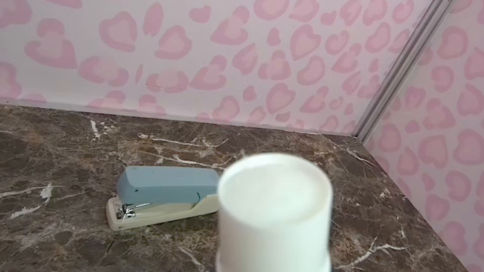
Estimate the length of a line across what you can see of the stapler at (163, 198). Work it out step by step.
Real span ≈ 7.2 cm
Opposite edges: (159, 166), (166, 222)
Span in pixels = √((166 - 159)² + (222 - 166)²) = 56 px
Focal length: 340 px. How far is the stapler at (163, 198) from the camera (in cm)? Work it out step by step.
Distance = focal length × real span / span in pixels = 340 × 7.2 / 56 = 43.7 cm
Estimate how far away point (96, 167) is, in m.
0.466
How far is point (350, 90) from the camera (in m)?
0.839
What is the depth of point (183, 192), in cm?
43.2
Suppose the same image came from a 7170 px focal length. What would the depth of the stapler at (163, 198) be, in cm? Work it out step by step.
Distance = focal length × real span / span in pixels = 7170 × 7.2 / 56 = 921.9 cm
